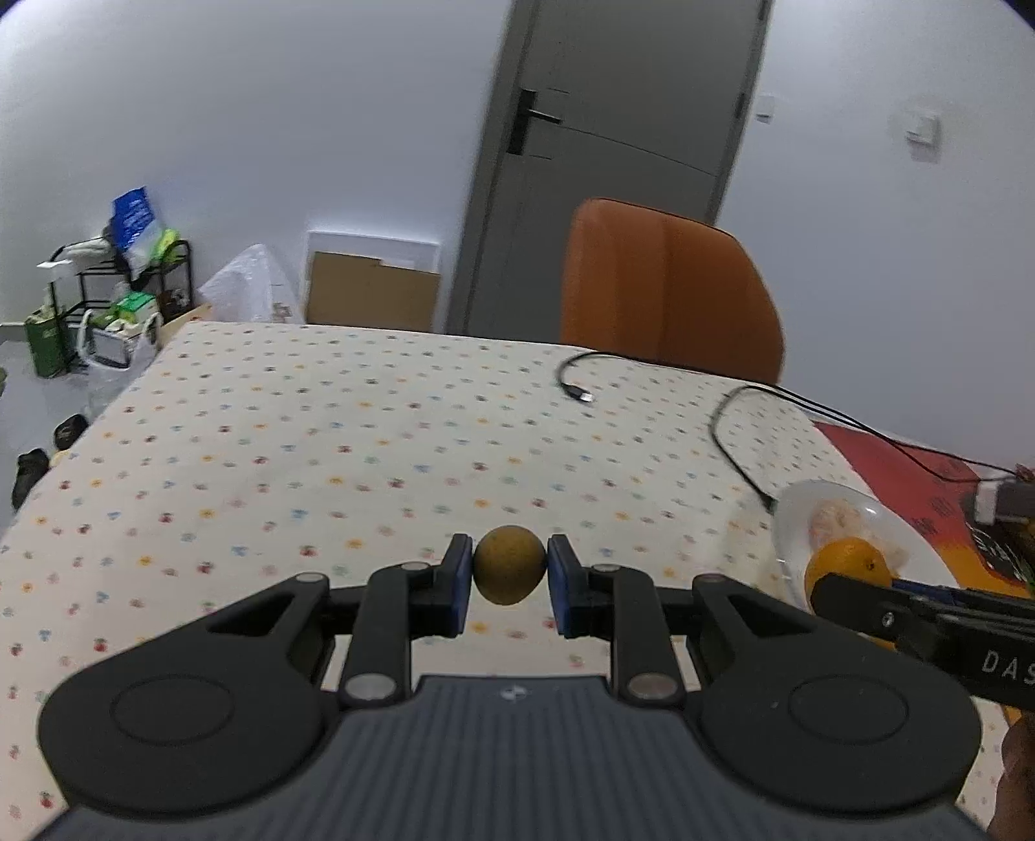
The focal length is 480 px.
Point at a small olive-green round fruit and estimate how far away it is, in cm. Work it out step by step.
Pixel: (508, 556)
Edge pixels: (480, 591), (536, 535)
Size in pixels = sqrt((536 - 480)^2 + (591 - 535)^2) = 79 px
Actual size: about 2.2 cm
Depth = focal length * actual size / size in pixels = 480 * 2.2 / 79 = 13.4 cm
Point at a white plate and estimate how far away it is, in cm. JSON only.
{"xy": [799, 501], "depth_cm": 30.1}
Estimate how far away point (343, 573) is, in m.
0.223
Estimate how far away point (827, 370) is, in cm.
102.9
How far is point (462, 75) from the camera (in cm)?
119.9
